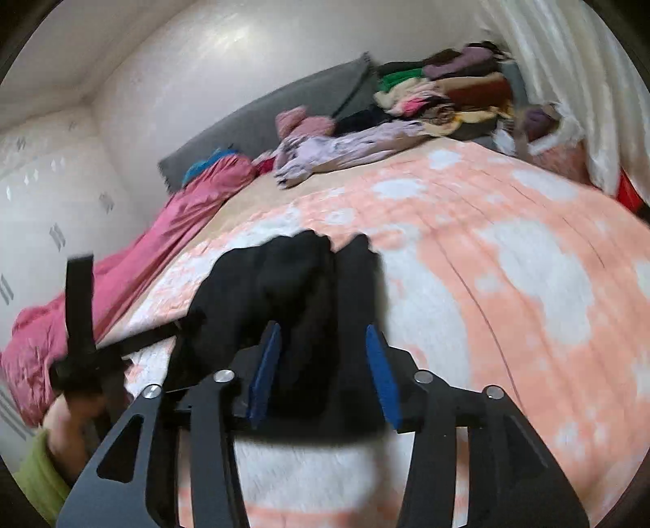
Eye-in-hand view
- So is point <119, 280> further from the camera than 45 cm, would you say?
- yes
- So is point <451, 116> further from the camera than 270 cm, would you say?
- no
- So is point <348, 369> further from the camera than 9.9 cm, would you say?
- yes
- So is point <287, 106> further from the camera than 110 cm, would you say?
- yes
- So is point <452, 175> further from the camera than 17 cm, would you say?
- yes
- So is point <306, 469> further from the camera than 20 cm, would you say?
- no
